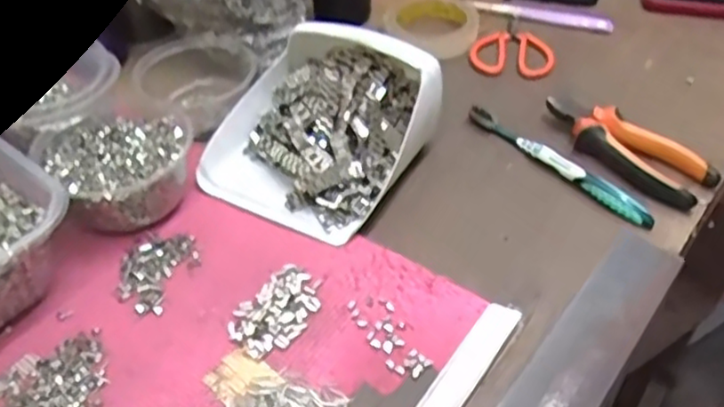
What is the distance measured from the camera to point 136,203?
49.2 cm

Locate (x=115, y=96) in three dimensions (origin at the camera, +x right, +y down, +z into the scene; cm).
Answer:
(-20.9, -9.1, 58.1)

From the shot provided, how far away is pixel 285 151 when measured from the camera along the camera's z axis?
0.550 m

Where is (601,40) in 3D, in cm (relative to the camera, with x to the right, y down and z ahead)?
(25.4, -17.3, 72.8)

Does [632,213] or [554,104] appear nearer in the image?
[632,213]

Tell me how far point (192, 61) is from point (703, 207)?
0.474 m

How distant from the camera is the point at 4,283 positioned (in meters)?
0.427

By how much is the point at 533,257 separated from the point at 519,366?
0.324ft

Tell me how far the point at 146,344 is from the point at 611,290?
315mm

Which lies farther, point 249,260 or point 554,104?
point 554,104

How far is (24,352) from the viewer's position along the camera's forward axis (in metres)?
0.448

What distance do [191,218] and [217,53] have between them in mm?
206

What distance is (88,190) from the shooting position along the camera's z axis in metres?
0.482

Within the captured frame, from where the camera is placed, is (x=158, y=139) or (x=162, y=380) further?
(x=158, y=139)

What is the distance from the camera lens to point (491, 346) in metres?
0.439

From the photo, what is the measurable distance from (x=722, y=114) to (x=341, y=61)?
14.22 inches

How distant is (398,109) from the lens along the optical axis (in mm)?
570

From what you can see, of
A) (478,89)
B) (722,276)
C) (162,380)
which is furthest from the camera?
(722,276)

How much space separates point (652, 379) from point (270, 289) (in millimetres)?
773

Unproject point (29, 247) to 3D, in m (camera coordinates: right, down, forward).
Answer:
(-0.209, 0.028, 0.432)

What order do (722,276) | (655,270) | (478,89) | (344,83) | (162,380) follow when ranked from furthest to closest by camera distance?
(722,276)
(478,89)
(344,83)
(655,270)
(162,380)

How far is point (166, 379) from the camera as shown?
1.415ft

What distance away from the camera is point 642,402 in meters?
1.055
